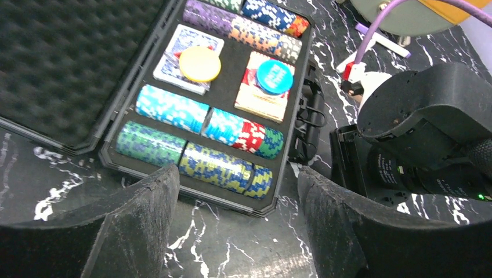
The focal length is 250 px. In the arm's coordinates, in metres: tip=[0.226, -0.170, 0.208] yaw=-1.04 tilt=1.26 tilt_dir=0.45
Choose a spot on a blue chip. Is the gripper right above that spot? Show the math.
Blue chip: pixel (274, 75)
Going straight down, the gripper lands at: (209, 203)
Gap right in the picture ≈ 0.072 m
Gap up in the picture ≈ 0.161 m
Picture right, in the arm's axes = (cos(yaw), sin(yaw)) = (cos(-1.04), sin(-1.04)) = (0.506, -0.862)
Picture up, in the arm's axes = (-sin(yaw), cos(yaw)) = (0.862, 0.506)
Move = gap right · picture right + gap up · picture up = 0.072 · (0.506, -0.862) + 0.161 · (0.862, 0.506) = (0.175, 0.019) m
Goal = tip + move = (0.226, -0.170) + (0.175, 0.019) = (0.401, -0.151) m
Length of the move = √(0.175² + 0.019²) = 0.176 m
Lined up (within 0.02 m)? 0.176 ≥ 0.02, so no
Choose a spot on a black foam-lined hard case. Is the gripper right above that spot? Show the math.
Black foam-lined hard case: pixel (82, 47)
Going straight down, the gripper lands at: (209, 203)
Gap right in the picture ≈ -0.156 m
Gap up in the picture ≈ 0.166 m
Picture right, in the arm's axes = (cos(yaw), sin(yaw)) = (cos(-1.04), sin(-1.04)) = (0.506, -0.862)
Picture up, in the arm's axes = (-sin(yaw), cos(yaw)) = (0.862, 0.506)
Move = gap right · picture right + gap up · picture up = -0.156 · (0.506, -0.862) + 0.166 · (0.862, 0.506) = (0.064, 0.218) m
Goal = tip + move = (0.226, -0.170) + (0.064, 0.218) = (0.290, 0.048) m
Length of the move = √(0.064² + 0.218²) = 0.227 m
Lined up (within 0.02 m)? 0.227 ≥ 0.02, so no
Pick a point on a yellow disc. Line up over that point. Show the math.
Yellow disc: pixel (200, 66)
Going straight down, the gripper lands at: (209, 203)
Gap right in the picture ≈ -0.021 m
Gap up in the picture ≈ 0.160 m
Picture right, in the arm's axes = (cos(yaw), sin(yaw)) = (cos(-1.04), sin(-1.04)) = (0.506, -0.862)
Picture up, in the arm's axes = (-sin(yaw), cos(yaw)) = (0.862, 0.506)
Move = gap right · picture right + gap up · picture up = -0.021 · (0.506, -0.862) + 0.160 · (0.862, 0.506) = (0.127, 0.099) m
Goal = tip + move = (0.226, -0.170) + (0.127, 0.099) = (0.353, -0.071) m
Length of the move = √(0.127² + 0.099²) = 0.161 m
Already lined up (within 0.02 m)? 0.161 ≥ 0.02, so no
